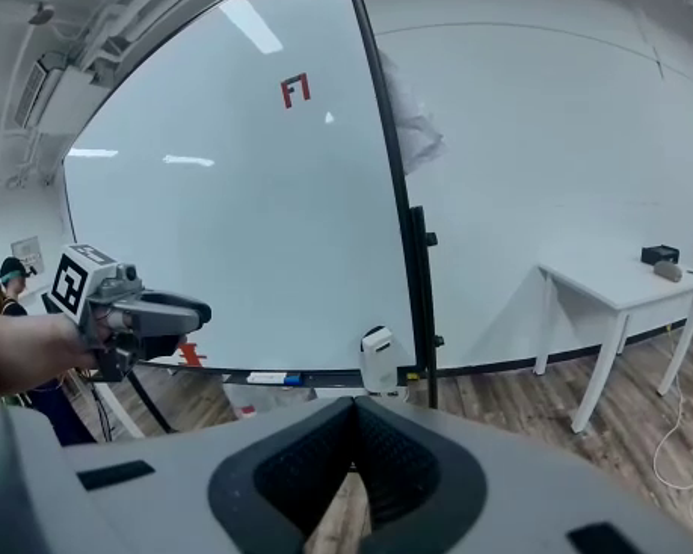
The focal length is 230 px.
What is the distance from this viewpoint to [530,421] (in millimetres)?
920

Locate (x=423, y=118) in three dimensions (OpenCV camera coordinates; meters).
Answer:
(0.131, -0.277, 0.342)

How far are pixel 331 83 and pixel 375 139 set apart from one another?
12.9cm

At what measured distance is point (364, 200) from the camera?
37.7cm

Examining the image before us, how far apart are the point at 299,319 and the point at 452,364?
137.7 centimetres

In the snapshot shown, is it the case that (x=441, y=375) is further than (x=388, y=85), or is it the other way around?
(x=441, y=375)

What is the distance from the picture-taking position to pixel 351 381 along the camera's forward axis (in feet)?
1.50

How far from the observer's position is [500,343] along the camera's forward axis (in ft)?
4.30

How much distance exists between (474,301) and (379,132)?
1.24 metres

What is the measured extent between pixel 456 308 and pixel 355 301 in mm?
1108

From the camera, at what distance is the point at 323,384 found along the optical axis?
1.540ft

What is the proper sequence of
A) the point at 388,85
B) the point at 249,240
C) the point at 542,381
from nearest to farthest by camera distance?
the point at 388,85, the point at 249,240, the point at 542,381

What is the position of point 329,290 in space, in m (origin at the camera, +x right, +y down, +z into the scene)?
(-0.032, 0.026, 0.436)

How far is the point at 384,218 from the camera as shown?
1.246 ft

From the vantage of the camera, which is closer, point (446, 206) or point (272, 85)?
point (272, 85)

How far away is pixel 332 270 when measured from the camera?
0.42 metres

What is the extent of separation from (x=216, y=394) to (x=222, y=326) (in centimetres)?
173.8

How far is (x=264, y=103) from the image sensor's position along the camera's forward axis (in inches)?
14.01

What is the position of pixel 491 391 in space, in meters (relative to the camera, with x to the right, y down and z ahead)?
(0.943, 0.739, 1.224)

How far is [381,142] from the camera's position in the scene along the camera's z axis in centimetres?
34.5

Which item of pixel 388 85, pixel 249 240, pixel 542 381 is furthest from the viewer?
pixel 542 381

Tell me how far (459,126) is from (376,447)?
1421mm

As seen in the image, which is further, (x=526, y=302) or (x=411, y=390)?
(x=411, y=390)
